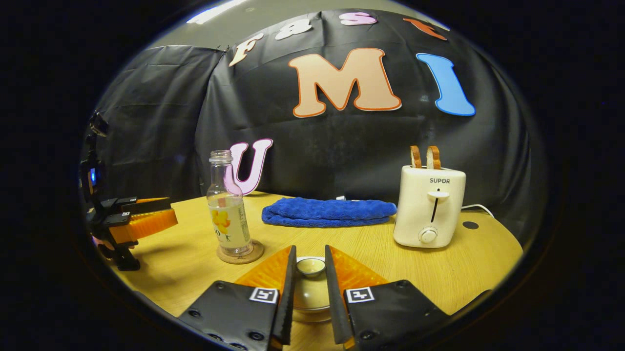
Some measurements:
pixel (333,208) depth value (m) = 0.429
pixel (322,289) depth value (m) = 0.095
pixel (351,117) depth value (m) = 0.493
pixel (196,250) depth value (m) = 0.226
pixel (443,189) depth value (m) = 0.194
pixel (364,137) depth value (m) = 0.499
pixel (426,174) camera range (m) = 0.215
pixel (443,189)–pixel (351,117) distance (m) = 0.407
